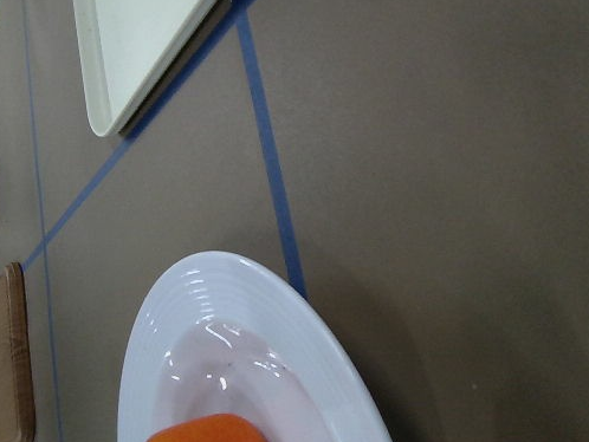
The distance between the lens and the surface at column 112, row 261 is 421 mm.
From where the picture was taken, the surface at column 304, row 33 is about 240 mm away.
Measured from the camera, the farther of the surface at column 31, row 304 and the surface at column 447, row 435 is the surface at column 31, row 304.
